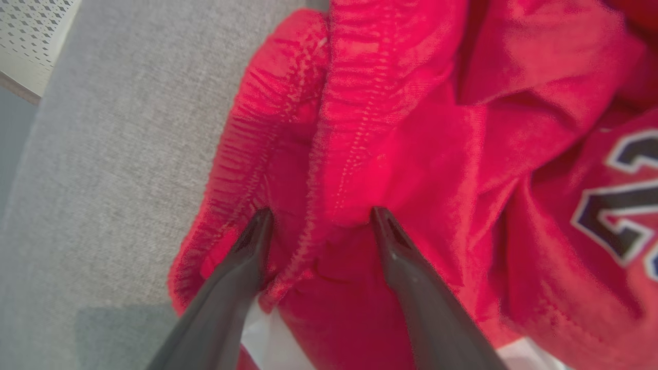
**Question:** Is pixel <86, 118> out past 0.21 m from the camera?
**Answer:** no

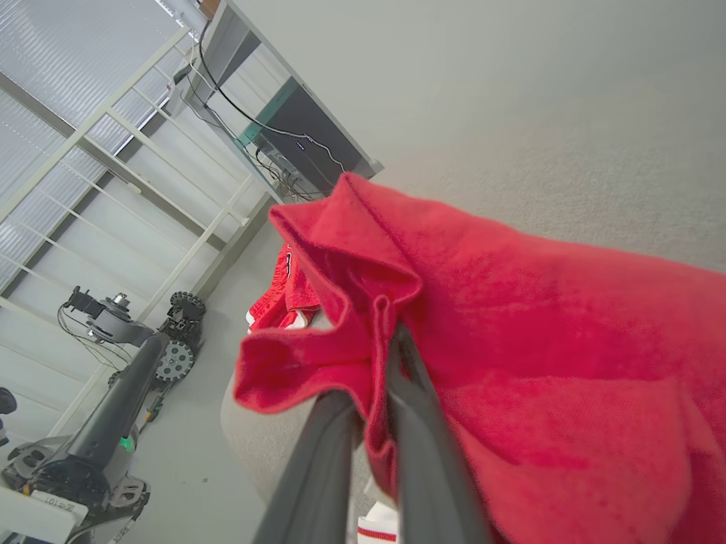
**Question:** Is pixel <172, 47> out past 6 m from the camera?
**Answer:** no

